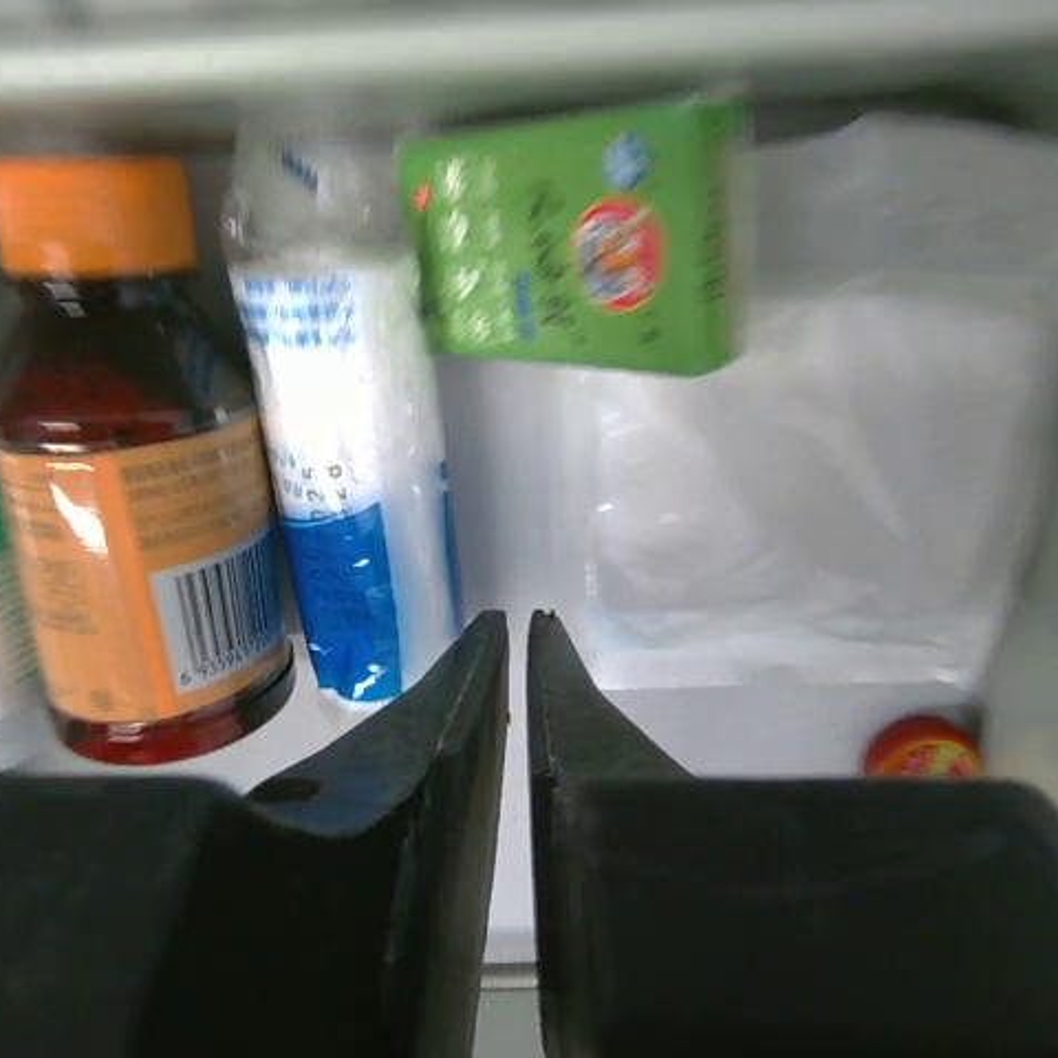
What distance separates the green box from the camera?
0.122 meters.
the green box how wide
0.033 meters.
